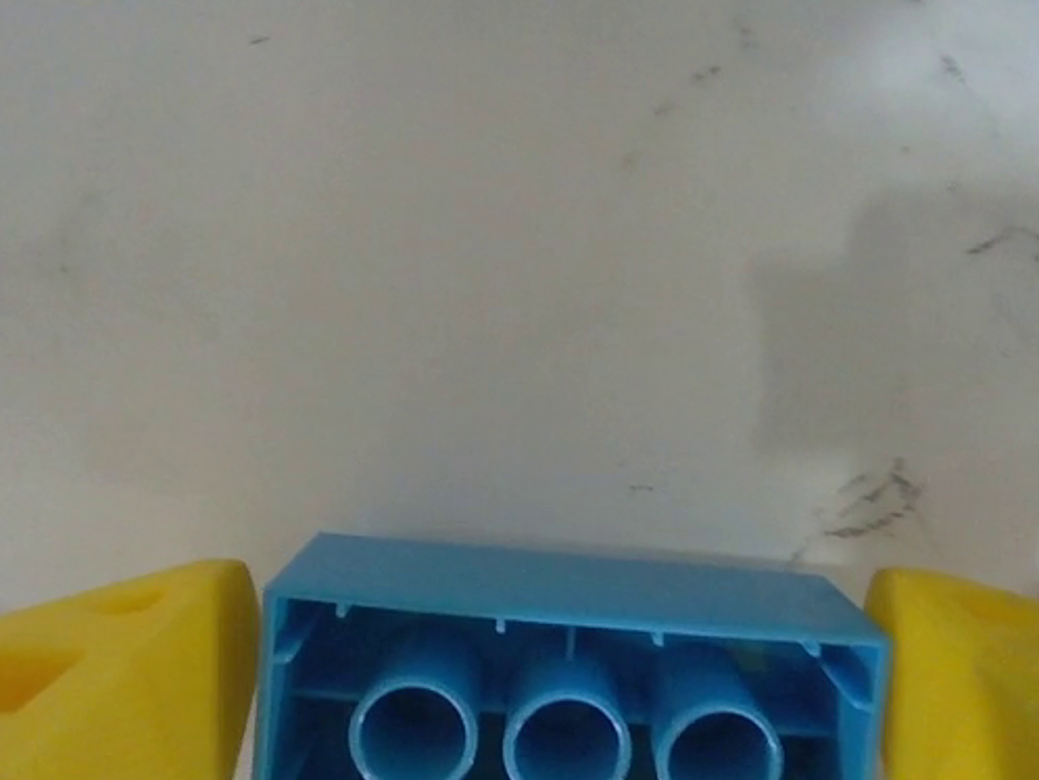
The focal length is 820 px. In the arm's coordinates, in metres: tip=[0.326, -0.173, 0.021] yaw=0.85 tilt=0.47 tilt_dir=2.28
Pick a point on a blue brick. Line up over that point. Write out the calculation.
Blue brick: at (566, 614)
Spot straight below the gripper: (560, 607)
Offset right in the picture ≈ 0.000 m
Offset up in the picture ≈ 0.004 m
Picture right, in the arm's axes = (cos(yaw), sin(yaw)) = (cos(0.85), sin(0.85)) = (0.660, 0.751)
Picture up, in the arm's axes = (-sin(yaw), cos(yaw)) = (-0.751, 0.660)
Move = offset right × picture right + offset up × picture up = 0.000 × (0.660, 0.751) + 0.004 × (-0.751, 0.660) = (-0.003, 0.003) m
New position = tip + move = (0.326, -0.173) + (-0.003, 0.003) = (0.323, -0.170) m
Distance to move = √((-0.003)² + 0.003²) = 0.004 m
Already lined up (within 0.02 m)? 0.004 < 0.02, so yes
